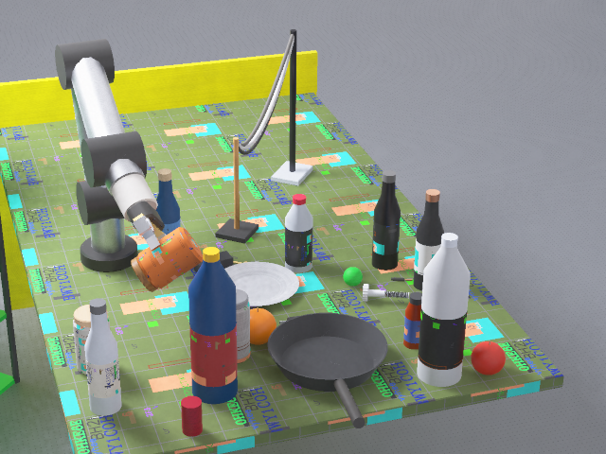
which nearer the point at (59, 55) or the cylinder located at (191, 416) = the cylinder located at (191, 416)
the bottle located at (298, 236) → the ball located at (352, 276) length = 0.5 ft
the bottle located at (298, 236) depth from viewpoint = 9.1 ft
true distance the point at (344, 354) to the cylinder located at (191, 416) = 1.3 ft
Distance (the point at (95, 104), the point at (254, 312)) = 1.8 ft
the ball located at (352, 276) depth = 9.0 ft
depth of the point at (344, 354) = 8.2 ft
